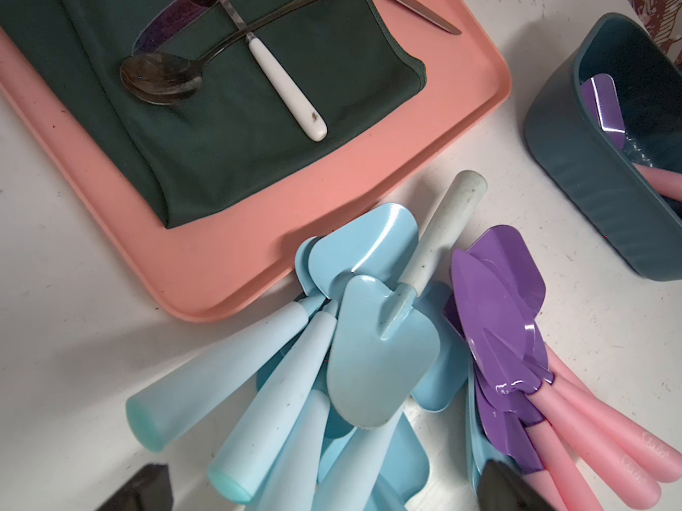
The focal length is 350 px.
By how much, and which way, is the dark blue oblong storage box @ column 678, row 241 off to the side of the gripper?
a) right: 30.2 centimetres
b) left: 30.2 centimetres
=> a)
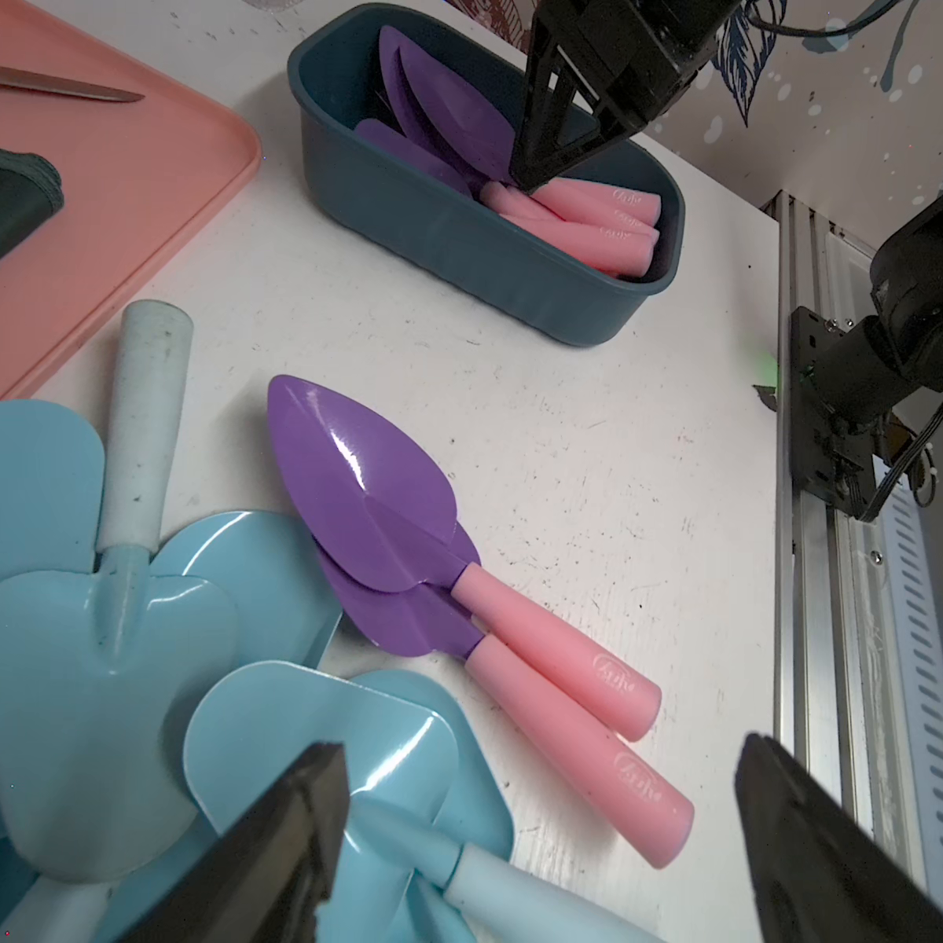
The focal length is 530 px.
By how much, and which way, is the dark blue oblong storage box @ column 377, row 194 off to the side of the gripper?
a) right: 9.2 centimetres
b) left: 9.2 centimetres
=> b)
